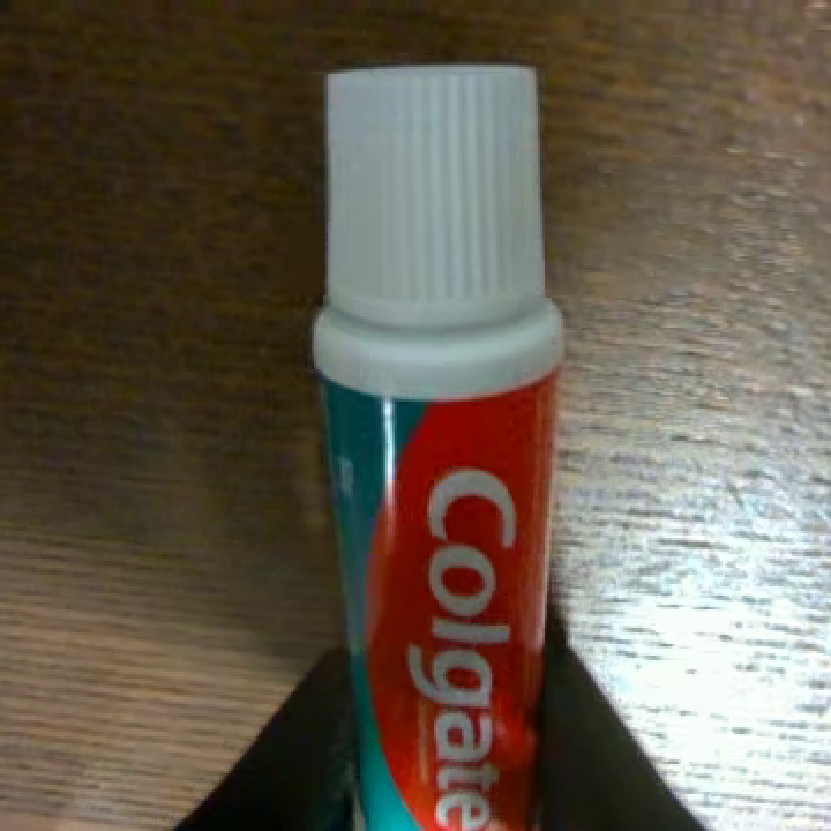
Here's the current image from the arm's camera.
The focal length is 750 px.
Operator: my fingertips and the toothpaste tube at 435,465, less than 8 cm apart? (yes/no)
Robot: Yes.
